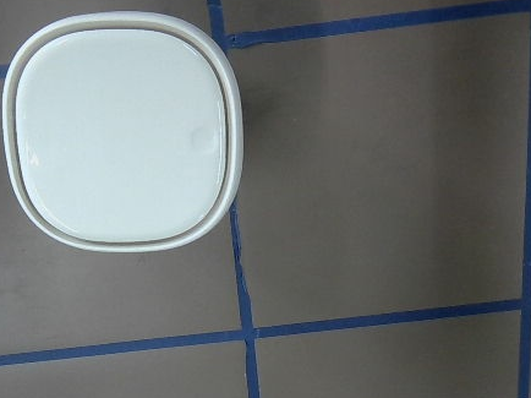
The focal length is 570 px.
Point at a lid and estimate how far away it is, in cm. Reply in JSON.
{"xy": [122, 107], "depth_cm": 30.1}
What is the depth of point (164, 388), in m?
0.504
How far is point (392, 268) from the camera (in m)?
0.472
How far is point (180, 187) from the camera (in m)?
0.313
